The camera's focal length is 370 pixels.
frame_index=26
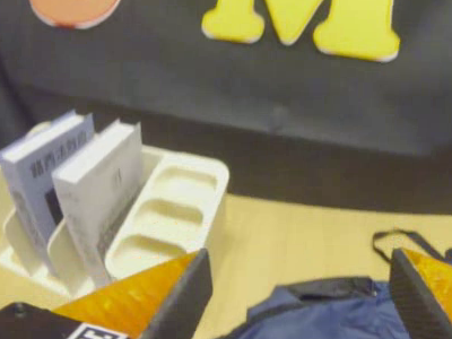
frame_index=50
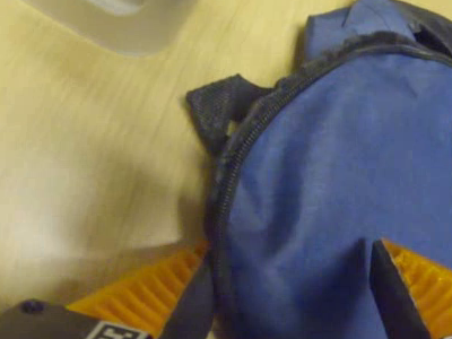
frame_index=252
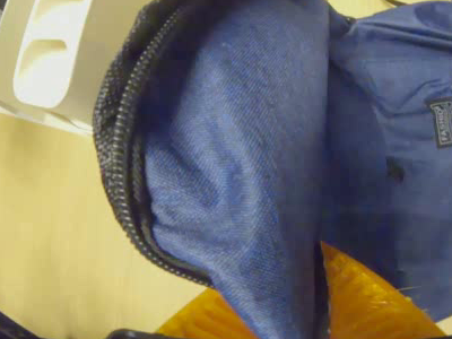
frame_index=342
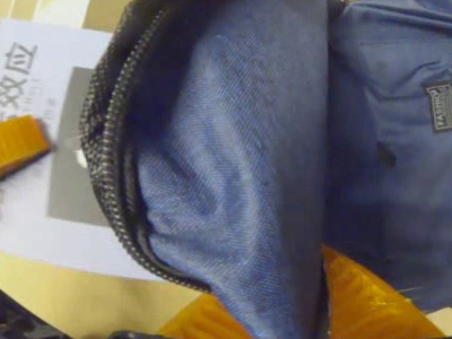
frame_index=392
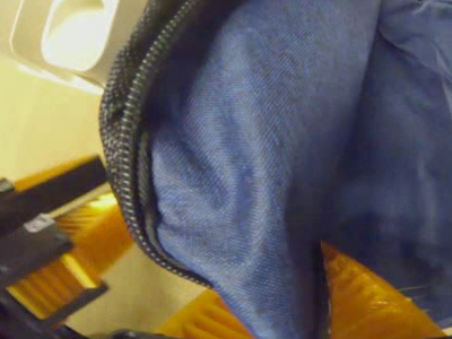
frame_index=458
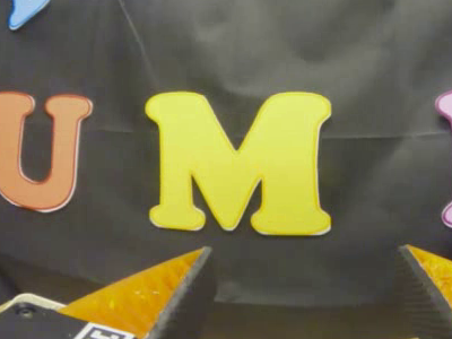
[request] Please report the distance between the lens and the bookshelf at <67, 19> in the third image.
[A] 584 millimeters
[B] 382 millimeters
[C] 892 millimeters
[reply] [B]
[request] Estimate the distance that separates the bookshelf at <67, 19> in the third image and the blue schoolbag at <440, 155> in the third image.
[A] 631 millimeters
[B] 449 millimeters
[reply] [B]
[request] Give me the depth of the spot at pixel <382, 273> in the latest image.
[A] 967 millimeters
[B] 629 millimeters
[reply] [B]
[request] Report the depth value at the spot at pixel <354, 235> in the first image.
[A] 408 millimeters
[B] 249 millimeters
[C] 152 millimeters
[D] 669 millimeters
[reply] [D]
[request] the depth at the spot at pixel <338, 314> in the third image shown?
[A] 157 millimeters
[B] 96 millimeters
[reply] [B]
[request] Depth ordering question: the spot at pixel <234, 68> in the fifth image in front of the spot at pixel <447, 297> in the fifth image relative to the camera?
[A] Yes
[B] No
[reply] [A]
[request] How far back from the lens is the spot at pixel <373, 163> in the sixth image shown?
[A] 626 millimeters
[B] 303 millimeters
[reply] [A]
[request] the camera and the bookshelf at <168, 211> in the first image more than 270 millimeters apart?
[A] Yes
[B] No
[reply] [A]
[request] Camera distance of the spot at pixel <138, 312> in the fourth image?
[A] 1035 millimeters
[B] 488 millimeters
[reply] [B]
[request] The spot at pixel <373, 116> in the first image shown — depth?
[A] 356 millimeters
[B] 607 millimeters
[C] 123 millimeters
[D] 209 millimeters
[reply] [B]
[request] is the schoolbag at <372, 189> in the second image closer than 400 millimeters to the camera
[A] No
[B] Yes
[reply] [B]
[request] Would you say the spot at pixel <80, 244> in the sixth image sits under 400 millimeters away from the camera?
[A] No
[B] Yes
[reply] [A]
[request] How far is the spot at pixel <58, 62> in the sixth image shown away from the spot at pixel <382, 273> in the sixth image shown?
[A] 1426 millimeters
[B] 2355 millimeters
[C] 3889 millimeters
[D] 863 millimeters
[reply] [D]
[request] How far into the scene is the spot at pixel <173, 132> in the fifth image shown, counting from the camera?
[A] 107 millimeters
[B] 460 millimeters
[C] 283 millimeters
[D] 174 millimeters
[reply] [A]
